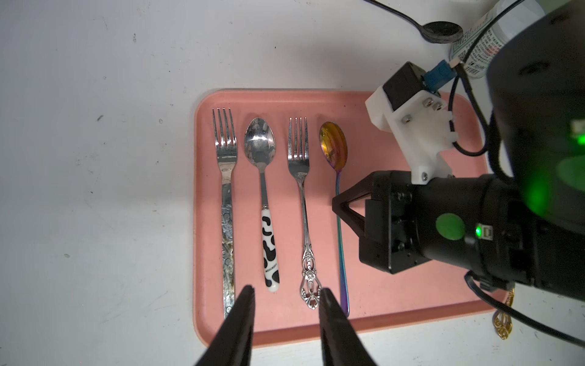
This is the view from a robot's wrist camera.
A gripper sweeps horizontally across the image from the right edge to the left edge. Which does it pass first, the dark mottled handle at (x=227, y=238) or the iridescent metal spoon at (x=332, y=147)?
the iridescent metal spoon

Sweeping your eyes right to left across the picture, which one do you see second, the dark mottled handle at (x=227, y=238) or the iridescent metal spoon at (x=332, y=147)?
the dark mottled handle

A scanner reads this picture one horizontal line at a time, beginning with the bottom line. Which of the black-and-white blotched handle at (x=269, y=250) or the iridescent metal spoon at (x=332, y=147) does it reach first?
the black-and-white blotched handle

